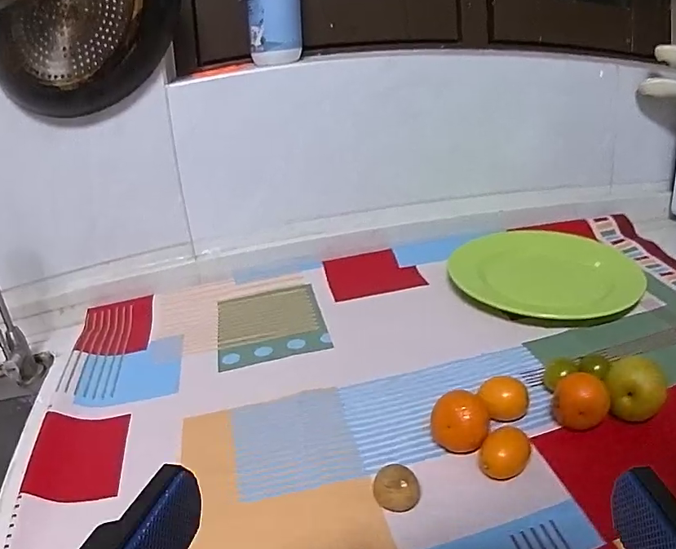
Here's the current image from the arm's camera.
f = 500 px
Q1. Could you estimate how far pixel column 220, row 186 is from the camera?
A1. Pixel column 220, row 186 sits about 56.2 centimeters away.

Q2. How distant is pixel column 342, row 19 from pixel column 423, row 23?
A2. Looks like 10.7 centimeters.

Q3. Can you tell how far pixel column 342, row 19 is from the camera?
A3. Maybe 57.4 centimeters.

